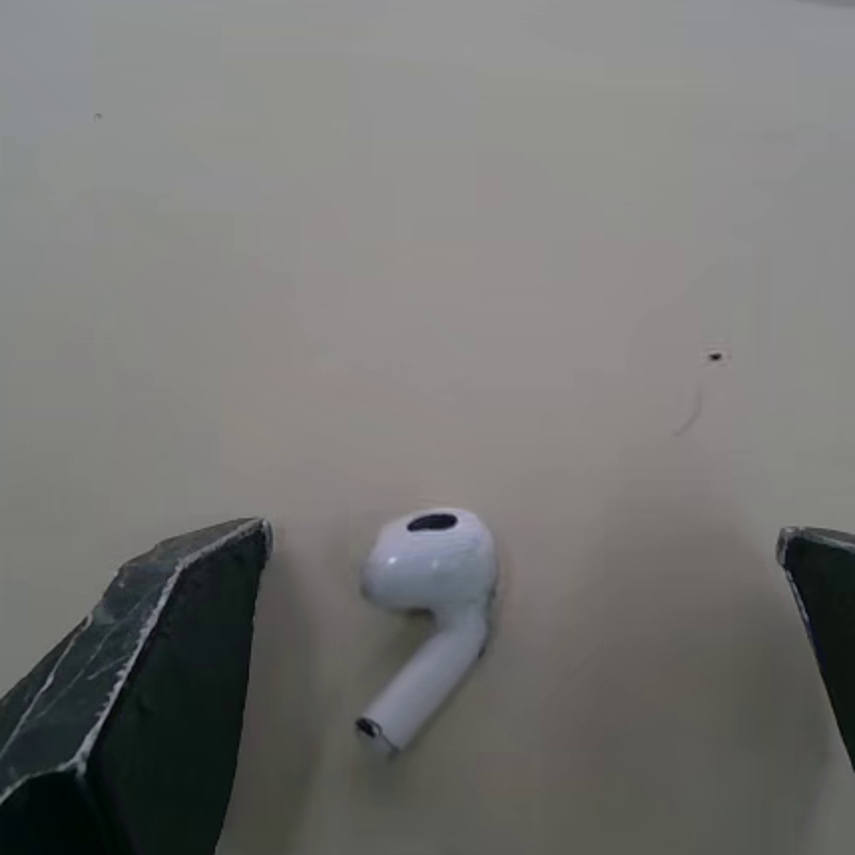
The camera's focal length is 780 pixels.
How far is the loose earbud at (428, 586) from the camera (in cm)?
9.6
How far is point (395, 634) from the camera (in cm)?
10.1
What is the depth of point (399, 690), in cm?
9.4
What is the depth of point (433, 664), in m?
0.096
